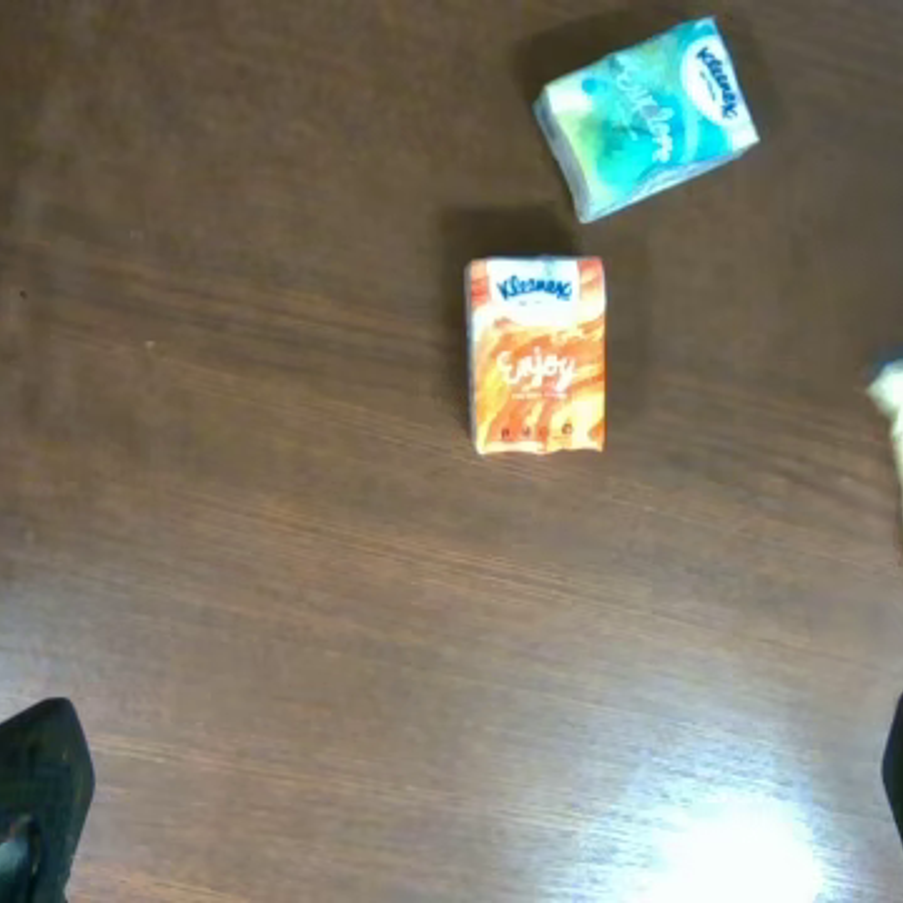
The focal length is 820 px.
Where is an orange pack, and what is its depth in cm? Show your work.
Location: (533, 292)
Opposite edges: (535, 259), (535, 452)
Size in pixels = 452 − 259 = 193 px
Real size ≈ 7.3 cm
Depth = focal length × real size ÷ size in pixels = 820 × 7.3 ÷ 193 = 31.0 cm
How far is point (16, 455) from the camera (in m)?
0.32
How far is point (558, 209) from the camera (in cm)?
33.7
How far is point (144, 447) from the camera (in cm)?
32.5
